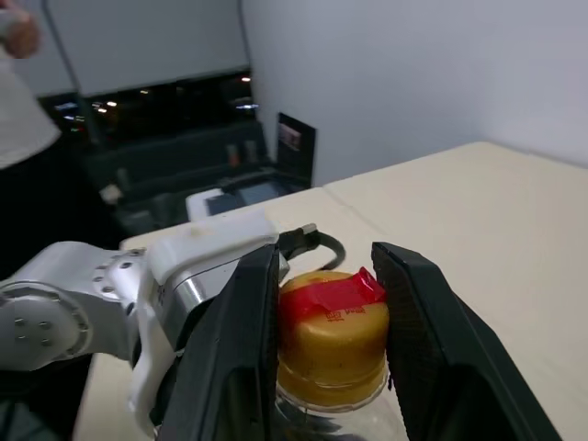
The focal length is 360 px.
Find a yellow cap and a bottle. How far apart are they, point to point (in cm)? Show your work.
Yellow cap: pixel (332, 356), depth ≈ 7.7 cm
Bottle: pixel (333, 395), depth ≈ 8.0 cm
Offset in the image plane ≈ 1.0 cm
Depth offset = 8.0 - 7.7 = 0.3 cm
Straight-line distance = √(offset in the image plane² + depth offset²) = √(1.0² + 0.3²) = 1.0 cm
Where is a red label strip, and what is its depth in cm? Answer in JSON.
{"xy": [317, 299], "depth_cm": 8.3}
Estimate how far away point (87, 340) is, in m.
0.209
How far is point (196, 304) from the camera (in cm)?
11.6
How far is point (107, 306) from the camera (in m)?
0.197
